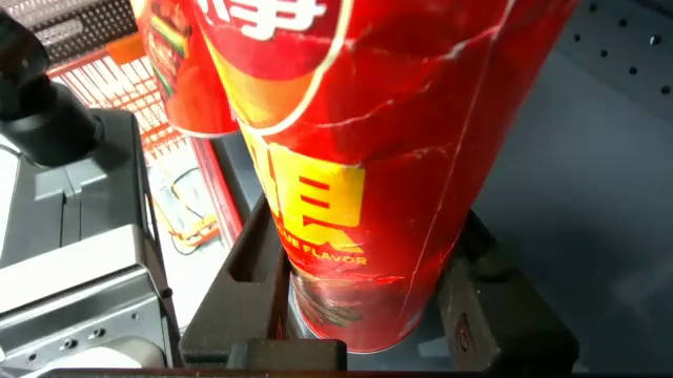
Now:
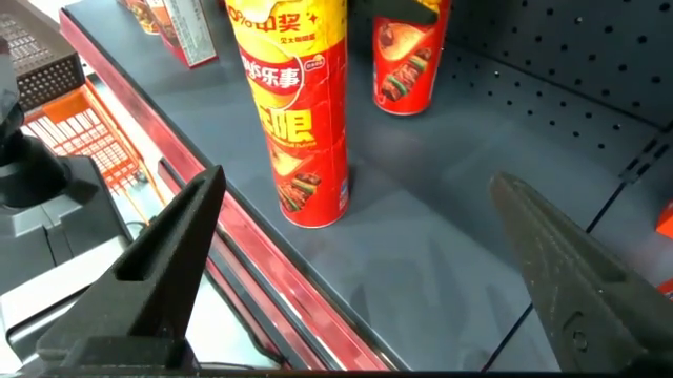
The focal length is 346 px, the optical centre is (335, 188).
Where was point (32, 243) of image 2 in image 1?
[47, 210]
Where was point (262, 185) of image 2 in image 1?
hidden
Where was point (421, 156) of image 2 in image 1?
[567, 232]
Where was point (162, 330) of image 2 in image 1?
on the gripper
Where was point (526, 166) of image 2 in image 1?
out of view
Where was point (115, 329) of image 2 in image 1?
on the gripper
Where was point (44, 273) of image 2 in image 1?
[45, 253]
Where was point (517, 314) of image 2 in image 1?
out of view
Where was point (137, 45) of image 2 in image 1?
out of view
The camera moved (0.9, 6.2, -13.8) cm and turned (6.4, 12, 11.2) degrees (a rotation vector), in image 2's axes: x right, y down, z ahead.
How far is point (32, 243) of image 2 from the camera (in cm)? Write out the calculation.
In image 1: (47, 210)
Lens distortion: small
Without the rotation = (47, 210) rotated by (-6.4, -12, -11.2) degrees = (-97, 339)
Parallax in x = -97 - 32 = -129 px
Pixels from centre = -97 - 335 = -432 px
Depth = (focal length * move right - pixels from centre * move ahead) / parallax = (346 * 0.9 - (-432) * (-13.8)) / (-129) = (311.4 - 5961.6) / (-129) = -5650.2 / (-129) = 43.8 cm
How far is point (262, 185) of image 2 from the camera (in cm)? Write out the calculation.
In image 1: hidden, so can't triangulate
Depth ~ 35.1 cm
